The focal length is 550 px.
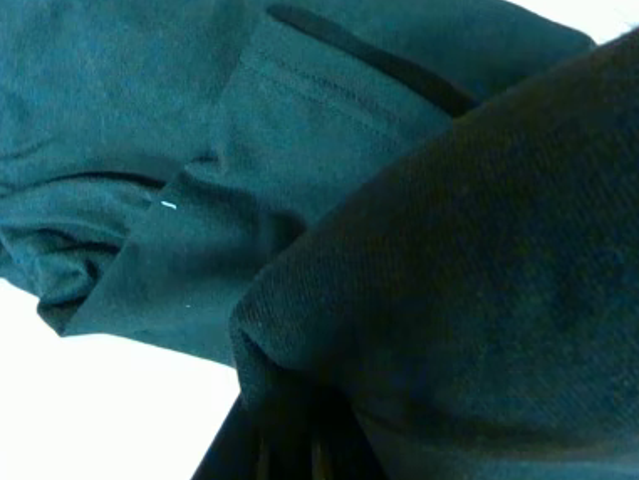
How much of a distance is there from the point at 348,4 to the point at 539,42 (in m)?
0.06

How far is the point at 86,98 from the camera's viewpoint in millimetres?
193

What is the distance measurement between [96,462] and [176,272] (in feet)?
0.38

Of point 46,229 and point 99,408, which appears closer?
point 46,229

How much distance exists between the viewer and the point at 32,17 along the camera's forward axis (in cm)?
18.4

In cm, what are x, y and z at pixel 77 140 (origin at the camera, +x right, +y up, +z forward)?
(-9.1, 3.7, 19.7)

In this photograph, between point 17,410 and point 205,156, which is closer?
point 205,156

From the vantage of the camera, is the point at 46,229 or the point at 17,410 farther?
the point at 17,410

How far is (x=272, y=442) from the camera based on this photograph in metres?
0.08

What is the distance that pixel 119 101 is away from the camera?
0.19m

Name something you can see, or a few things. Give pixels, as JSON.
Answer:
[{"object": "black fabric", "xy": [512, 234]}]

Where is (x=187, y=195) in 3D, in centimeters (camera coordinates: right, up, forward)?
(-5.0, 1.7, 20.2)

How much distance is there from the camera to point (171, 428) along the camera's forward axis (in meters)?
0.24

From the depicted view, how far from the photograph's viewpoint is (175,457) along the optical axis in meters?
0.25

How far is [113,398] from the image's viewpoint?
24.2 centimetres

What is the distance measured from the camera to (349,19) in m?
0.18

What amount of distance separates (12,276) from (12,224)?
3.0 cm

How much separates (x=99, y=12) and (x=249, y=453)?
171 mm
